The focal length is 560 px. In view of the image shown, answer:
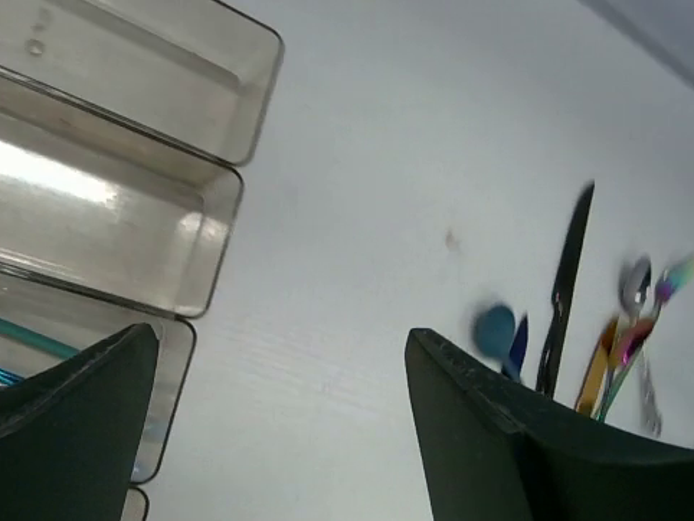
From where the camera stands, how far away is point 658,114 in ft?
1.820

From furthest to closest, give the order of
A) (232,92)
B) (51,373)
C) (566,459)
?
1. (232,92)
2. (51,373)
3. (566,459)

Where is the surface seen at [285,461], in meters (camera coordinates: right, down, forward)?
(-0.038, 0.124, 0.342)

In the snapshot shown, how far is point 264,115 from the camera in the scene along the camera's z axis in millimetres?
351

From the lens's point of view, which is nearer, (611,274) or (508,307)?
(508,307)

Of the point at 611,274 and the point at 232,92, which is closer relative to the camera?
the point at 232,92

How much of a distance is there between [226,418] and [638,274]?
15.43 inches

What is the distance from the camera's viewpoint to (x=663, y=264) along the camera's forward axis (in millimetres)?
542

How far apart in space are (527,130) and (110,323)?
1.149ft

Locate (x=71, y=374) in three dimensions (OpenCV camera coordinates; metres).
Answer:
(-0.051, 0.021, 0.100)

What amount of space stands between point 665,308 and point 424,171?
0.293 meters

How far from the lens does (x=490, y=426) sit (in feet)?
0.282

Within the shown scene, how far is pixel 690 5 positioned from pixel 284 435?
54.5 centimetres

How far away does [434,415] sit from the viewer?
0.120m

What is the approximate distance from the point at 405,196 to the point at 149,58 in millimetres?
189

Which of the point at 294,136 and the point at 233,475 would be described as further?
the point at 294,136

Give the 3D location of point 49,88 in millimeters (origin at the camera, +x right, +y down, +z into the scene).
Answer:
(-158, -92, 287)

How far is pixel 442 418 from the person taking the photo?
113mm

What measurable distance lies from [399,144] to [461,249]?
0.090 m

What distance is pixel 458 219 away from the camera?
1.389ft

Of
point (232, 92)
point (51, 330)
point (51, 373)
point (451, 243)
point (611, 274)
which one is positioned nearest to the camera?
point (51, 373)

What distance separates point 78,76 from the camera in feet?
0.968

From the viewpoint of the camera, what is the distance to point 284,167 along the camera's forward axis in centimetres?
35.5
